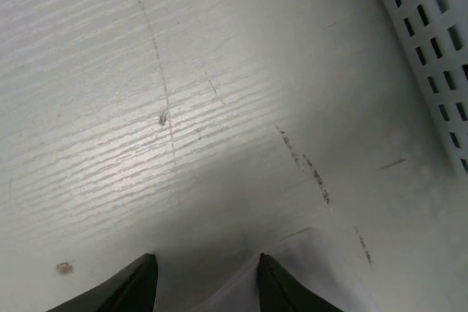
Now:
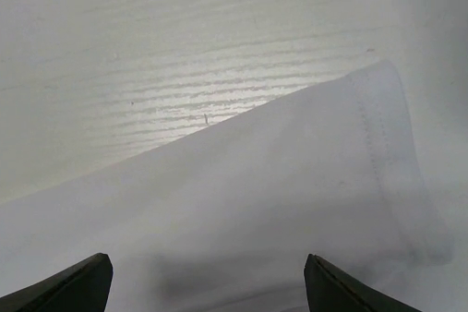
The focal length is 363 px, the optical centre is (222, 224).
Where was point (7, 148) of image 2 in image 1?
out of view
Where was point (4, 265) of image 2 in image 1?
out of view
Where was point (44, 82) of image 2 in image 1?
out of view
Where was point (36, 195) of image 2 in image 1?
out of view
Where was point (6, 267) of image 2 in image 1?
out of view
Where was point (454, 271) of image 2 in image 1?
out of view
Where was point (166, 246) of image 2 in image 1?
out of view
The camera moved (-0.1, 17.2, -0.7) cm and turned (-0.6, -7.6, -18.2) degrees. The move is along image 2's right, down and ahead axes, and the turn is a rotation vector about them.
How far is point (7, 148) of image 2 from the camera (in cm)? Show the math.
Match in image 1: out of view, so can't triangulate
Estimated depth ≈ 19.1 cm
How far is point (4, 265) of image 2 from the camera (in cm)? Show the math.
Match in image 1: out of view, so can't triangulate
Estimated depth ≈ 20.2 cm
